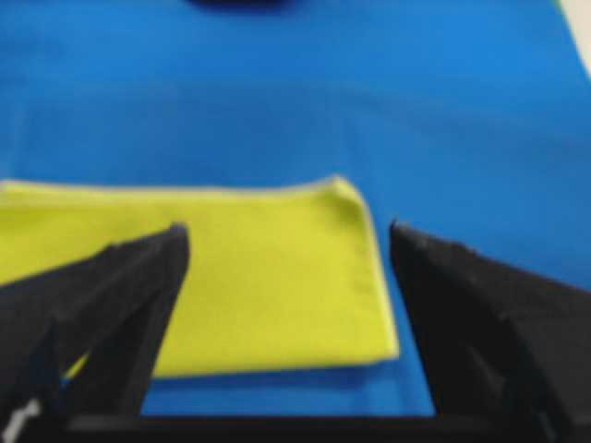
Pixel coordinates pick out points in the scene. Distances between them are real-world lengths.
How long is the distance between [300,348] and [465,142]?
0.816 ft

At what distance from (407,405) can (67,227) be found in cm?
27.3

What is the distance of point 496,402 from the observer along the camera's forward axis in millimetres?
122

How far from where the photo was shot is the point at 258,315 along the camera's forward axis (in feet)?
1.263

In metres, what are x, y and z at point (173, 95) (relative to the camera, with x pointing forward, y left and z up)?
(0.537, 0.102, 0.112)

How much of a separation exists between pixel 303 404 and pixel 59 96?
0.355 meters

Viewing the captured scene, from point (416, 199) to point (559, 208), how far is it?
0.113 m

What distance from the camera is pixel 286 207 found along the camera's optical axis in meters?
0.457

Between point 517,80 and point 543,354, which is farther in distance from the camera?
point 517,80

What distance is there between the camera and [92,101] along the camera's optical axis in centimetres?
53.1

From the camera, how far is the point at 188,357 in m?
0.368

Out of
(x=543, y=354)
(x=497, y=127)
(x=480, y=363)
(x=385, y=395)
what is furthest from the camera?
(x=497, y=127)

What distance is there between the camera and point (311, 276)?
40.8 centimetres

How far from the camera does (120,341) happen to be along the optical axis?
134mm

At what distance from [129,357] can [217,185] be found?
0.349 metres

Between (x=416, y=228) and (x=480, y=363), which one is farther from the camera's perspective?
(x=416, y=228)

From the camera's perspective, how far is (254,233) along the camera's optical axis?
1.417 feet

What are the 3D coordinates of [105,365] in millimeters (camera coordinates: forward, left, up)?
(130, 40, -33)

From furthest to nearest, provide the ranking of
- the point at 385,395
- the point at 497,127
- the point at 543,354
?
the point at 497,127
the point at 385,395
the point at 543,354

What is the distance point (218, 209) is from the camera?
0.448m

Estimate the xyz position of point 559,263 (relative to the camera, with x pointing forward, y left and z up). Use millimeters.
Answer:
(436, -204, -34)

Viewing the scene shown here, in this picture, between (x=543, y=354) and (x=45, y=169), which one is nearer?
(x=543, y=354)

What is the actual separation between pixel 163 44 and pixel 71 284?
511mm
